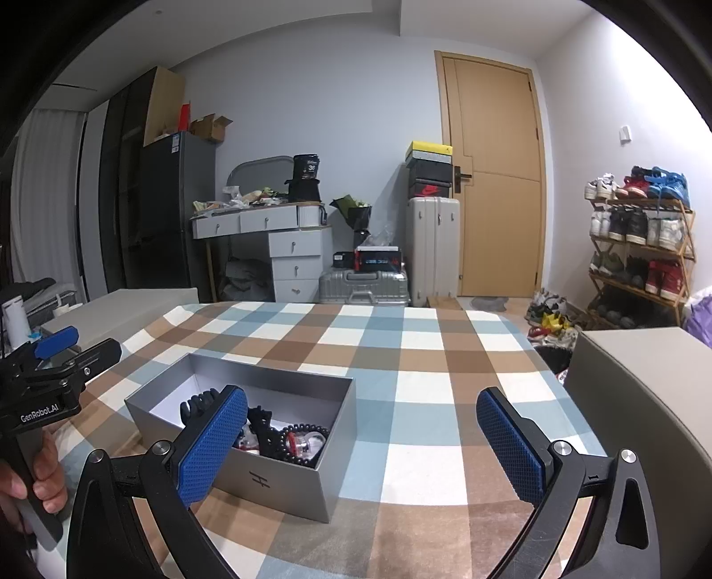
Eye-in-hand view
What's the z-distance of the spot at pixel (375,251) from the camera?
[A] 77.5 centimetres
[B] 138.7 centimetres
B

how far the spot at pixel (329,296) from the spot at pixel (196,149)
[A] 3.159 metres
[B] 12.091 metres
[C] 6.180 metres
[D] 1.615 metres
D

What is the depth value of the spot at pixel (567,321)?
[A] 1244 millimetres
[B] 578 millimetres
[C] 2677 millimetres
A

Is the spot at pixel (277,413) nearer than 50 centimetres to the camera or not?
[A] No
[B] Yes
B

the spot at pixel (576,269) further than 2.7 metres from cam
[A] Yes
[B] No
B

